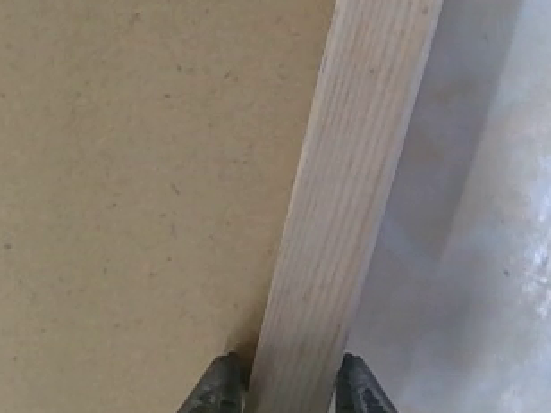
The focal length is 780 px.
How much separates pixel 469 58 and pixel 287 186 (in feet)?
0.123

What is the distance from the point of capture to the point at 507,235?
0.453 feet

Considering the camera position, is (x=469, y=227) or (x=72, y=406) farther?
(x=72, y=406)

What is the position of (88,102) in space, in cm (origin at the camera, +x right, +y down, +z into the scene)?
(-3.2, -1.8, 13.8)

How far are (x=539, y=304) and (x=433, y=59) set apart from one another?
49 mm

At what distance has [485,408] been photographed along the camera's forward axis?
0.150 m

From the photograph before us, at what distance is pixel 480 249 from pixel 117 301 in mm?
69

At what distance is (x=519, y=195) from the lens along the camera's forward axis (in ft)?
0.444

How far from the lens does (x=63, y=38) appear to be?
13.5 cm

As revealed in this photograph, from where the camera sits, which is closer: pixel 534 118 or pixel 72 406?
pixel 534 118

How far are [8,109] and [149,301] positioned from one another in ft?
0.140

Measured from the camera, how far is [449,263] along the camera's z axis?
0.464ft

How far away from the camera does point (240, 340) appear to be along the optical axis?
0.147m

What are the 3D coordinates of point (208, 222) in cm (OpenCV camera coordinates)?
(-1.2, 0.3, 14.1)

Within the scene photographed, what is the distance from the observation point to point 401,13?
120mm

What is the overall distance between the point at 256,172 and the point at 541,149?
0.162 ft

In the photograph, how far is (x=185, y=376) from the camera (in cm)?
15.2

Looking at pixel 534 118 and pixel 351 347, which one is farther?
pixel 351 347

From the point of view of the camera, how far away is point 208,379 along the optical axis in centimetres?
12.4

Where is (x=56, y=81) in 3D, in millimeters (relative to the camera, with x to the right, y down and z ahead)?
(-38, -21, 138)
